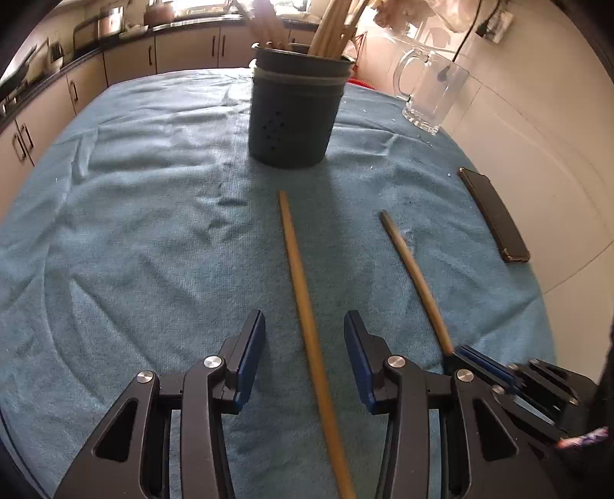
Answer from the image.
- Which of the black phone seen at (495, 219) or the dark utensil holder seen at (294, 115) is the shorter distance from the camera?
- The nearer to the camera, of the black phone seen at (495, 219) and the dark utensil holder seen at (294, 115), is the dark utensil holder.
